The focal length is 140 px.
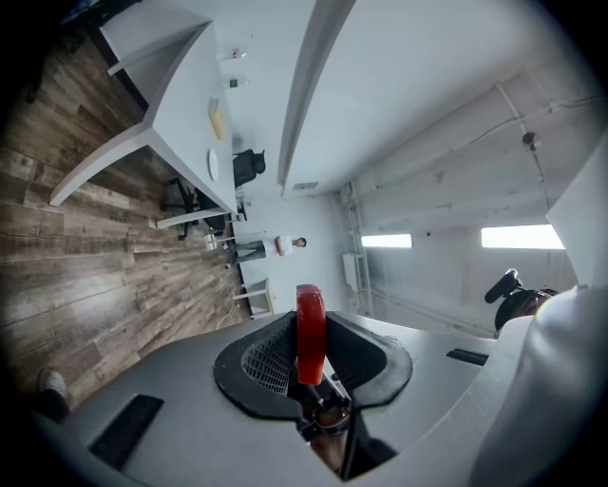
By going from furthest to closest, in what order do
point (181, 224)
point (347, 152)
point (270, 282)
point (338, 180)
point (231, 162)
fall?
point (270, 282)
point (338, 180)
point (347, 152)
point (181, 224)
point (231, 162)

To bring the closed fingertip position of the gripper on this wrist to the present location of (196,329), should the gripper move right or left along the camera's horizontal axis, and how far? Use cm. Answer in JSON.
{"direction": "left", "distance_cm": 117.7}

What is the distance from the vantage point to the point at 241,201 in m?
2.994

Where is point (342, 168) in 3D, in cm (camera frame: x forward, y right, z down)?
(246.4, 64.5, -138.6)

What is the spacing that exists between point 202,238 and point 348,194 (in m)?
3.209

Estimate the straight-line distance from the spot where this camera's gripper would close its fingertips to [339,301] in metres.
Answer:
4.345

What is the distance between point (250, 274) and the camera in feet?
11.331

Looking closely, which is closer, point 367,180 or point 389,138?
point 389,138

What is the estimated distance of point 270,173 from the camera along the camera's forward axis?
2.454 metres

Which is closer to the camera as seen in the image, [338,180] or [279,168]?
[279,168]

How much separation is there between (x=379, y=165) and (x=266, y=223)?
2.778 meters

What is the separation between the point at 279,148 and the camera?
70.64 inches

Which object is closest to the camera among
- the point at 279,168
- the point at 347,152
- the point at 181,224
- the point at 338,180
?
the point at 181,224

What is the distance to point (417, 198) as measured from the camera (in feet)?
6.453

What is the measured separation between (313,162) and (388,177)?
1.277 m

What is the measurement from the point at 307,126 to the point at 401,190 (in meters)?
1.939

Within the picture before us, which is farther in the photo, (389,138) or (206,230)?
(206,230)

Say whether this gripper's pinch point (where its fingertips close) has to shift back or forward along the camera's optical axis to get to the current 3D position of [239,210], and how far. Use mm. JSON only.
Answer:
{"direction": "forward", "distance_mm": 1553}

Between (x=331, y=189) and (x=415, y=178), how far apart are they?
2.091 metres

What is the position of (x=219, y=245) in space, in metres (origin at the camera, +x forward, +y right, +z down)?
(2.474, -1.652, 0.046)

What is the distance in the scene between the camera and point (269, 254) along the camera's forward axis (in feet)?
9.454

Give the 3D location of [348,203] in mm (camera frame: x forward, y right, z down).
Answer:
(3526, 1031, -1029)

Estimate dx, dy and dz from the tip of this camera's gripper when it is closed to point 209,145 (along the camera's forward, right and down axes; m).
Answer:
(0.452, -0.503, -0.551)

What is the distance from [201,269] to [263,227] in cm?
201.7

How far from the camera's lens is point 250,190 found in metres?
3.037

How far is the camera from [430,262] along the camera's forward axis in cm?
197.3

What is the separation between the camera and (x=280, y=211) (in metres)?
3.597
